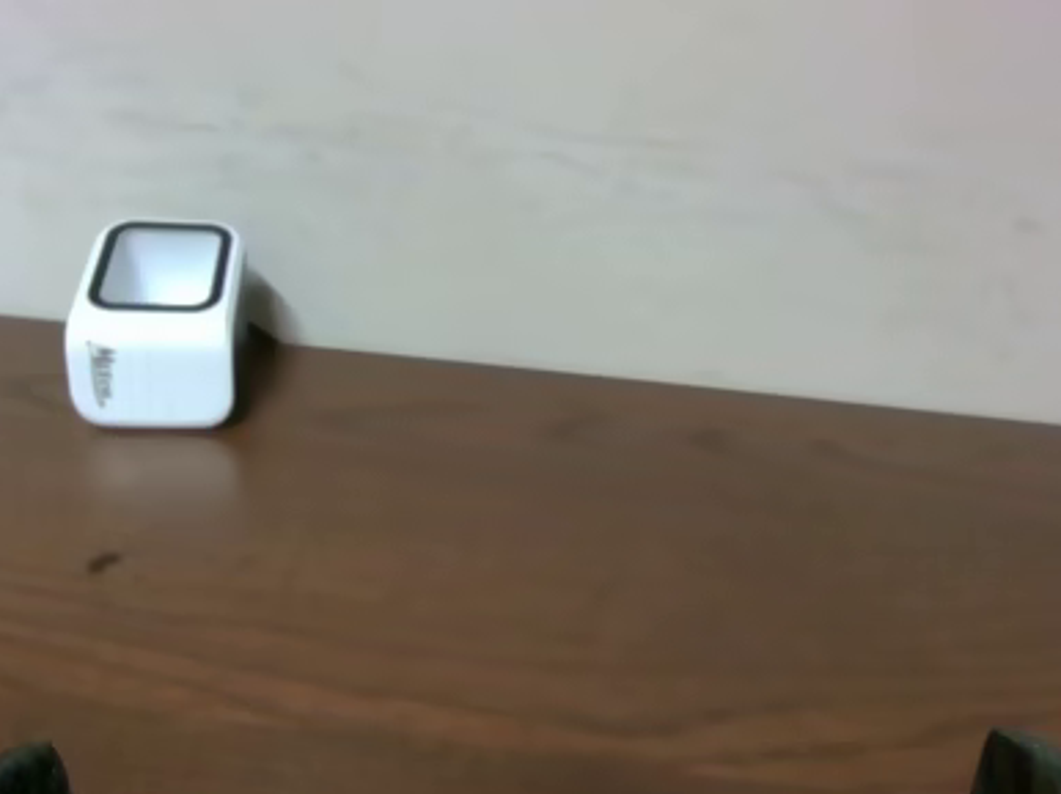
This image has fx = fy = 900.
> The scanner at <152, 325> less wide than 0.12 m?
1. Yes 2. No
1. Yes
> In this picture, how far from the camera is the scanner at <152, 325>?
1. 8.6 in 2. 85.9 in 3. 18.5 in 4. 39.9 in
3. 18.5 in
